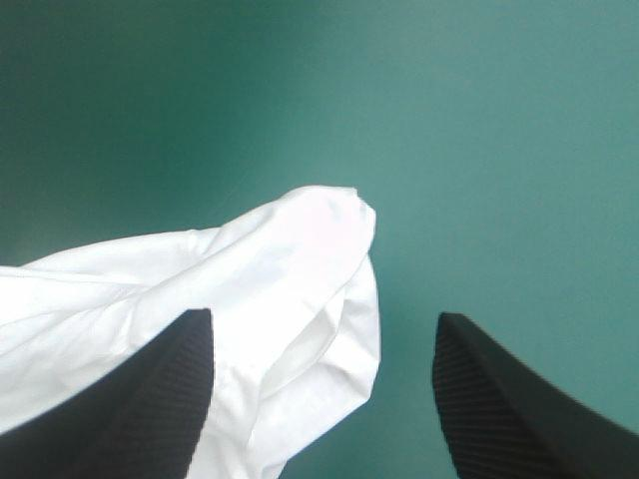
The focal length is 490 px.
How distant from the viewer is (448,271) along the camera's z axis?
0.27 metres

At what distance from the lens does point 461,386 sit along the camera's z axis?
10.2 centimetres

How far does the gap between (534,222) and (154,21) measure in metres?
0.25

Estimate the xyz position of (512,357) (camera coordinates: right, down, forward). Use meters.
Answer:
(0.038, 0.027, 0.096)

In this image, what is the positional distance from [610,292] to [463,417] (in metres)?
0.20

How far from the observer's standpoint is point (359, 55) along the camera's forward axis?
0.29 metres

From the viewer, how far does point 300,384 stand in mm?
263

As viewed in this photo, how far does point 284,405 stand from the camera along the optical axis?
10.08 inches

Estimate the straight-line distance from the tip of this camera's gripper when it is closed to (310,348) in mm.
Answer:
148

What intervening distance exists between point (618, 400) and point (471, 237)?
0.11 metres

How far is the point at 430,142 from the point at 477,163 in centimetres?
2.8

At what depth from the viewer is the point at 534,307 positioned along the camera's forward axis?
264 mm

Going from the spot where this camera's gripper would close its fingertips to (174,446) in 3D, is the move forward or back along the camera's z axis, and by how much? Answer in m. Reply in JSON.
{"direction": "back", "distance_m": 0.027}

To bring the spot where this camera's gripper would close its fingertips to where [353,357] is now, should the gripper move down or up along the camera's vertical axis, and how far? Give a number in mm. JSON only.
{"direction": "down", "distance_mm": 42}

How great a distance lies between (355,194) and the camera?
0.901 feet

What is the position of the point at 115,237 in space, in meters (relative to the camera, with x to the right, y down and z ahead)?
(-0.117, 0.012, 0.285)

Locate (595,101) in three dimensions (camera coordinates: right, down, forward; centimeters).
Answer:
(15.3, -6.3, 27.4)

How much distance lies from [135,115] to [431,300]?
0.661 ft

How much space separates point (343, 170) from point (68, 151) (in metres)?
0.16

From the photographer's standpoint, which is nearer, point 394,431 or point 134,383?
point 134,383

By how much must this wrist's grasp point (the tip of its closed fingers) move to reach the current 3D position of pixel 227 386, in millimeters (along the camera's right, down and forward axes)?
(-41, 42, 94)

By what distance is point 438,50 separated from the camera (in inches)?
11.20

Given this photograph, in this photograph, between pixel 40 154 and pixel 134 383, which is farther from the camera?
pixel 40 154

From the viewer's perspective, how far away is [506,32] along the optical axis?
0.927 feet

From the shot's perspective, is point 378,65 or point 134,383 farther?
point 378,65
